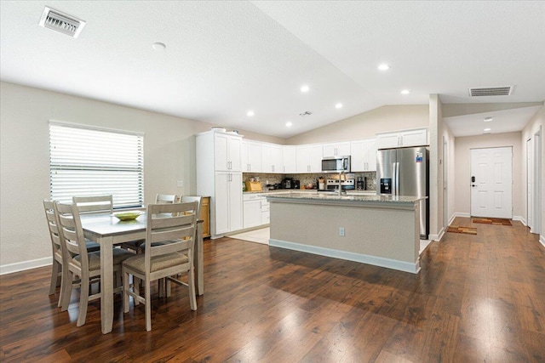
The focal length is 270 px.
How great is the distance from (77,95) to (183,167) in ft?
6.74

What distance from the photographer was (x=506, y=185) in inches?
301

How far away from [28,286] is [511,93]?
7165mm

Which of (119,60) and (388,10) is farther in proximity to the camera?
(119,60)

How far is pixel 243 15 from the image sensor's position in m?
2.81

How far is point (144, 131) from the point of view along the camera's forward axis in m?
4.84

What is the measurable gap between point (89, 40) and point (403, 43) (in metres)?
3.36

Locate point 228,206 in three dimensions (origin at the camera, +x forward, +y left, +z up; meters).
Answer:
(5.66, 0.90, -0.51)

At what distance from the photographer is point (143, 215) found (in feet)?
10.3

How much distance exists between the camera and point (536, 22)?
2447 millimetres

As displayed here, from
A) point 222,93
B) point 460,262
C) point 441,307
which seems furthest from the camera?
point 222,93

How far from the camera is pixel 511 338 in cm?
201

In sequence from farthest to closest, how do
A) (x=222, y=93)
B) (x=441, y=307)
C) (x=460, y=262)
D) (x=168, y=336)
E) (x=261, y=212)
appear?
(x=261, y=212) → (x=222, y=93) → (x=460, y=262) → (x=441, y=307) → (x=168, y=336)

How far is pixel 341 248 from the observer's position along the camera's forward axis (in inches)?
159

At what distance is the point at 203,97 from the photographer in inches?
182

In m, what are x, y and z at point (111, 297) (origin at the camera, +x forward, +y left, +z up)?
(2.18, 1.28, -0.93)

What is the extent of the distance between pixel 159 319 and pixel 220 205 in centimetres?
322

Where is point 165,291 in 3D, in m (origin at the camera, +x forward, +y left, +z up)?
(2.78, 1.08, -1.11)

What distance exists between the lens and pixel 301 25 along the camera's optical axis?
2.92 metres

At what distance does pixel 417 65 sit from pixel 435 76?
59 centimetres

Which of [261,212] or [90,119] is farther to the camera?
[261,212]

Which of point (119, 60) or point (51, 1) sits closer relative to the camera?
point (51, 1)

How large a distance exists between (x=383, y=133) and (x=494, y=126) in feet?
9.89
